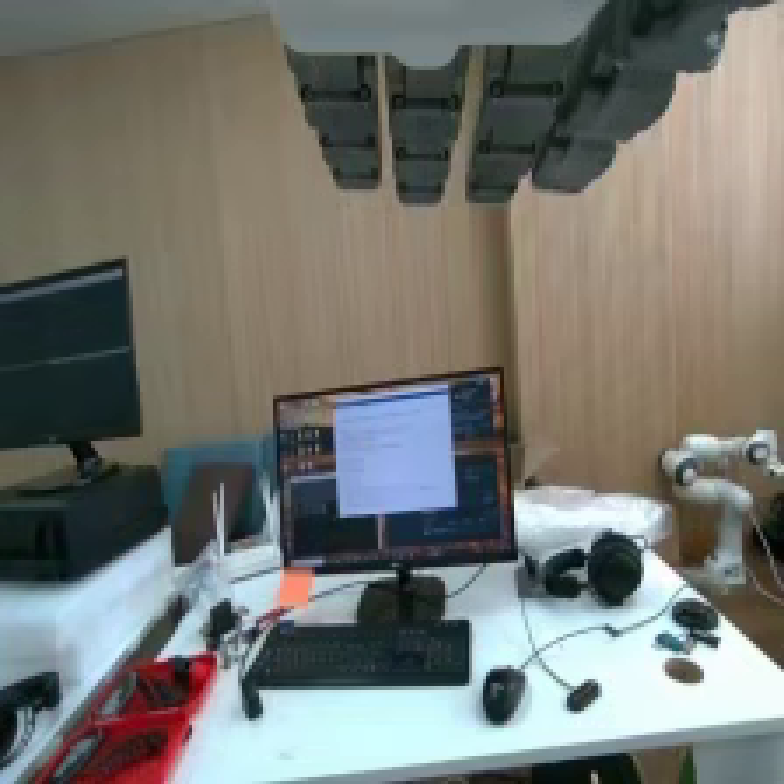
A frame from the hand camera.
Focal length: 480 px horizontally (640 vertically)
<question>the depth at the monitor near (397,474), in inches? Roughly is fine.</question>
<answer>about 43 in</answer>
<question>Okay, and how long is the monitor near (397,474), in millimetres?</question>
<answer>about 530 mm</answer>
